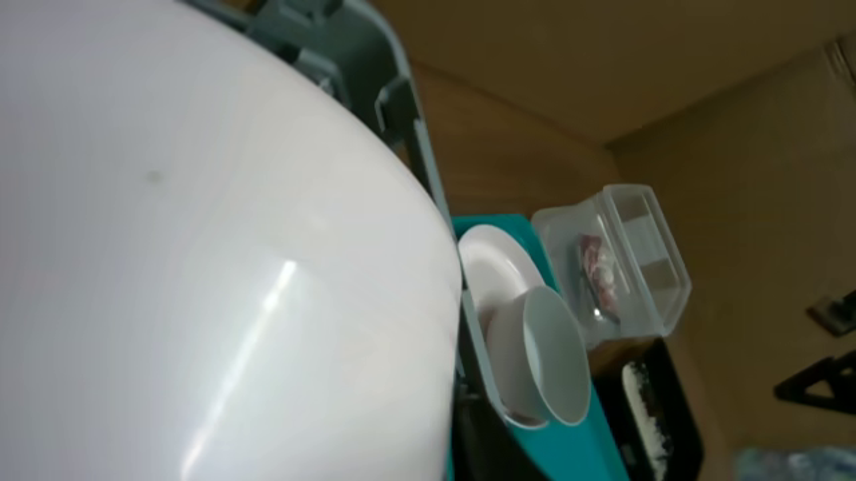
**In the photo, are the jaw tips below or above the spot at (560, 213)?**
below

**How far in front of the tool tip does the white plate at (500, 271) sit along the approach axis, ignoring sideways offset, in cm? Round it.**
around 31 cm

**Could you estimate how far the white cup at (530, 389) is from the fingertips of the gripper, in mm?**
around 266 mm

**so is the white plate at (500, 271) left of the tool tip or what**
no

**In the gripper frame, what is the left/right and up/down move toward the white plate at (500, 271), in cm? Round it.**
7 cm right and 15 cm down

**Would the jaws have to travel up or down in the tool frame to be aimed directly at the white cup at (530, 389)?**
down

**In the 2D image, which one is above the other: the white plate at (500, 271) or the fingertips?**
the white plate at (500, 271)

